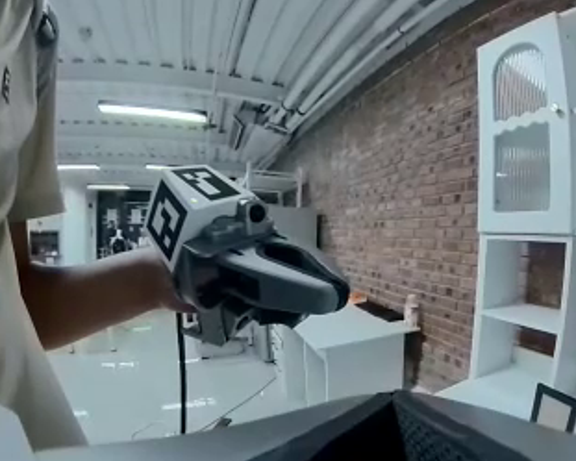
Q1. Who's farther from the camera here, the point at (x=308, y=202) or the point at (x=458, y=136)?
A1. the point at (x=308, y=202)

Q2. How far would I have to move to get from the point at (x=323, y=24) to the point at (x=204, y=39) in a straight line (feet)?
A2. 4 ft

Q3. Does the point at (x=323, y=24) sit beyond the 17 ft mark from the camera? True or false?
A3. false

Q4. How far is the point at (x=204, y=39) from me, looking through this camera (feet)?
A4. 8 ft

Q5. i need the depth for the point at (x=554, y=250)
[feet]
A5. 2 ft

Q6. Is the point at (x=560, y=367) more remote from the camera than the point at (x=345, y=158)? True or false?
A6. false

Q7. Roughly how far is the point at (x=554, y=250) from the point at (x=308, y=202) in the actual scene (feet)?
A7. 9 ft

